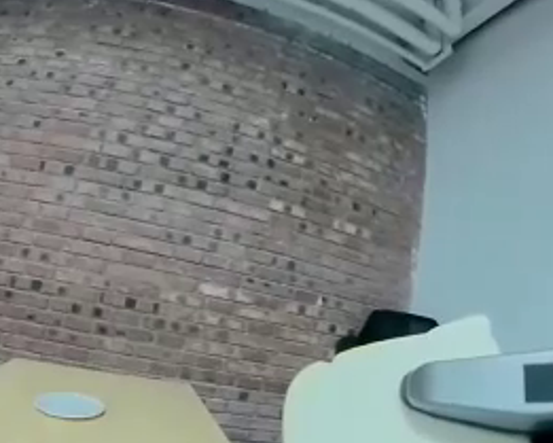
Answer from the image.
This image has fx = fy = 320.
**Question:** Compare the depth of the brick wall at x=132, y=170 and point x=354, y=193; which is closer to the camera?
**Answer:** brick wall at x=132, y=170

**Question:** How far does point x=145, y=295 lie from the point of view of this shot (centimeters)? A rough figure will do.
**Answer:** 117

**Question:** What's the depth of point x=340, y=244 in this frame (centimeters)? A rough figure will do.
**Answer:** 154

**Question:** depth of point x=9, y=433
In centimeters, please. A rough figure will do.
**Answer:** 35

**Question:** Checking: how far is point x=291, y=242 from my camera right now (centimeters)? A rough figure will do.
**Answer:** 145

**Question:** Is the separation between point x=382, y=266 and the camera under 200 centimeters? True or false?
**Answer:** True

